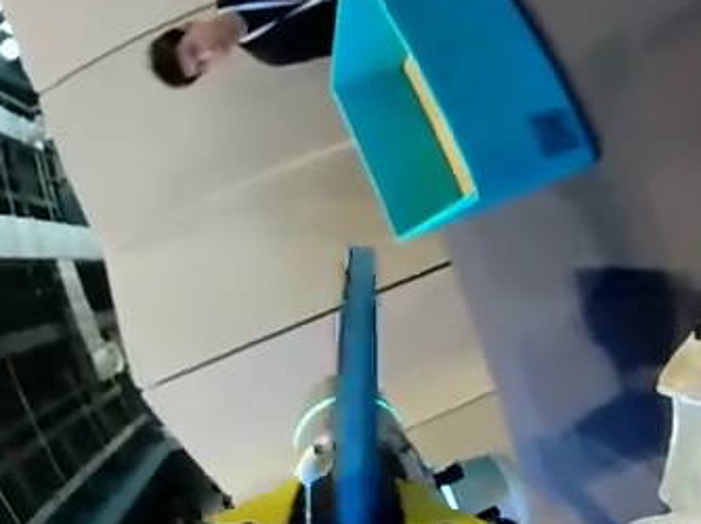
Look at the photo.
sensor-to-pixel x=603, y=430 distance (centimeters) = 52
relative depth pixel x=401, y=357 wrt pixel x=290, y=42 (centimeters) = 48
depth of pixel x=255, y=66 (centimeters) = 171
pixel x=676, y=223 camera distance (centimeters) = 30
pixel x=265, y=372 distance from viewpoint (centimeters) = 171
pixel x=196, y=103 distance from lens (centimeters) = 170
